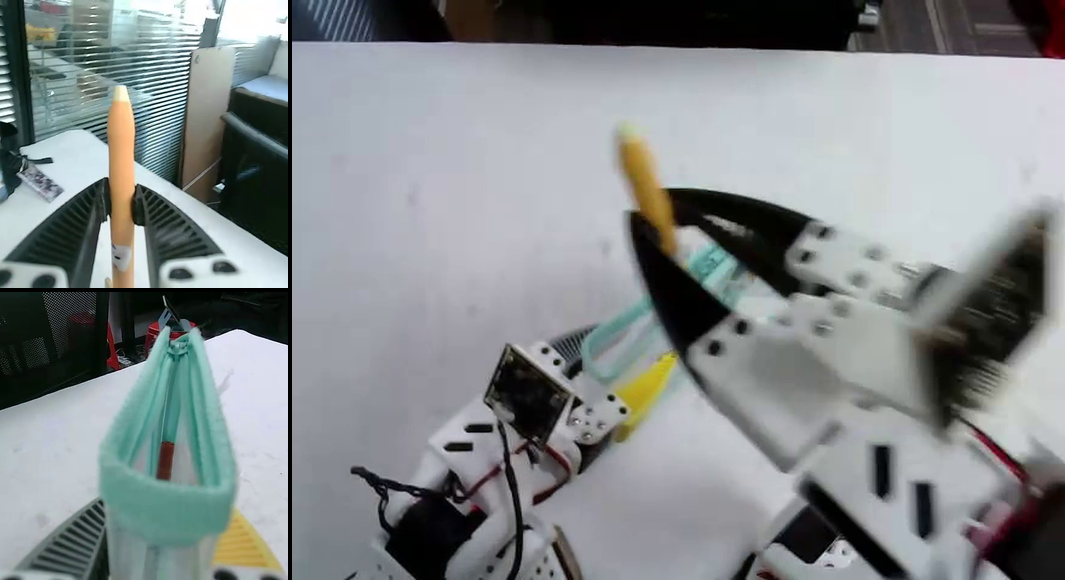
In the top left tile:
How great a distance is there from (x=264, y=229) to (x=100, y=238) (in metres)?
0.456

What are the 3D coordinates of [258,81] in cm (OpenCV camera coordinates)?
(72.0, -39.2, 172.9)

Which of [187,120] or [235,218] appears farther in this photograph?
[187,120]

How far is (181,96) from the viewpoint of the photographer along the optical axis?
1.338m

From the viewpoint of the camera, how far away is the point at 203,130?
4.547ft

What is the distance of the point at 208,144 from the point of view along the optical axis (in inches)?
58.13

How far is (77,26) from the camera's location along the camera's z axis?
0.800m

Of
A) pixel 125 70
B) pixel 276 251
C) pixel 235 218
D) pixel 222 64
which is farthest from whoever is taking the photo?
pixel 222 64

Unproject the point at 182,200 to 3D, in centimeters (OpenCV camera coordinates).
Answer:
(9.0, 13.5, 64.5)

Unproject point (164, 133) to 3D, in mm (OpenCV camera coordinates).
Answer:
(100, -53, 1351)

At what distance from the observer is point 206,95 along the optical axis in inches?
50.75

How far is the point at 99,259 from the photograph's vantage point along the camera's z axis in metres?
0.480

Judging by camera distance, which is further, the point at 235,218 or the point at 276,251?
the point at 235,218

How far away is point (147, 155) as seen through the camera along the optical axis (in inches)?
52.04

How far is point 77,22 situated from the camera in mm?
794

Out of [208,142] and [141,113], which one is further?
[208,142]

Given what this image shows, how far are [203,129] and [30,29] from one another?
3.054ft

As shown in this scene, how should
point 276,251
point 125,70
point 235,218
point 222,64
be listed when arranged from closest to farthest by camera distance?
1. point 276,251
2. point 235,218
3. point 125,70
4. point 222,64

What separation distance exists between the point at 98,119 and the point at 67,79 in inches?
8.09

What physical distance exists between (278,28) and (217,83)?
78.5 centimetres

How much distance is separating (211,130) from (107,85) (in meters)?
0.703

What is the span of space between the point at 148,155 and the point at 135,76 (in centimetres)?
42.4

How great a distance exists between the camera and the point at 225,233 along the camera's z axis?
57.3 centimetres
